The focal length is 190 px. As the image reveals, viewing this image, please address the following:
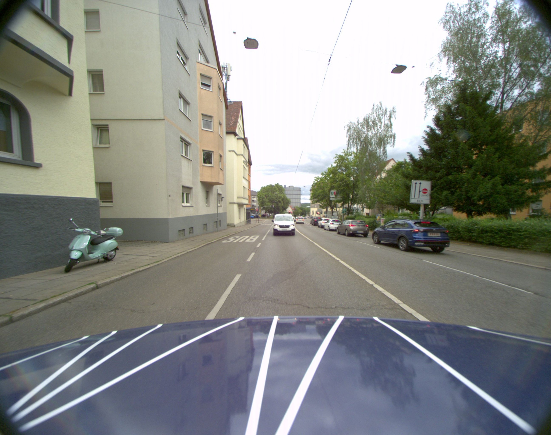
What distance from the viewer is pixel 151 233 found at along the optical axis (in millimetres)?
11046

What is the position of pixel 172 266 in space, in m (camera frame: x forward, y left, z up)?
(6.90, 3.70, -1.68)

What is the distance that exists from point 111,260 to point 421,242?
38.8 ft

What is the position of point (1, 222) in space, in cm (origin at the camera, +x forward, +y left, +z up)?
(444, 631, -7)

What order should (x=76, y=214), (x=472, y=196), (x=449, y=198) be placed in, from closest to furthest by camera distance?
(x=76, y=214), (x=472, y=196), (x=449, y=198)

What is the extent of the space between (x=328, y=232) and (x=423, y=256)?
1413cm

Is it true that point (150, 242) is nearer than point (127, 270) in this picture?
No

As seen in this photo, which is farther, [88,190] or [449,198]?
[449,198]

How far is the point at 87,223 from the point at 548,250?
1694 centimetres

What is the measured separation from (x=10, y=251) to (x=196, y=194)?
10613mm

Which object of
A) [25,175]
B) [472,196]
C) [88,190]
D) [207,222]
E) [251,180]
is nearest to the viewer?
[25,175]

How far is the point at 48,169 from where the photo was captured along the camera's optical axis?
5.41 metres

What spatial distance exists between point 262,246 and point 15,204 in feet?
27.2

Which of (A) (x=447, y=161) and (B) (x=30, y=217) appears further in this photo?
(A) (x=447, y=161)

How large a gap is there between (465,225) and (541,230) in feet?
10.3

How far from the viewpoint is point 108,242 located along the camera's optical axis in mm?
6263

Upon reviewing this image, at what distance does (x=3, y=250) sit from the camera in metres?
4.48

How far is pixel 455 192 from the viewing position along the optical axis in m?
14.9

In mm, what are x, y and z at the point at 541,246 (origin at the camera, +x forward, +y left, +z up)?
(7753, -10610, -1076)

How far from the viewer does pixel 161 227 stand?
10996 mm

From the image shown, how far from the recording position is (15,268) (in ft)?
15.3

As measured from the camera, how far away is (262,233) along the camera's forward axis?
19.7 metres

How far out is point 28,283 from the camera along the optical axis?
479 centimetres
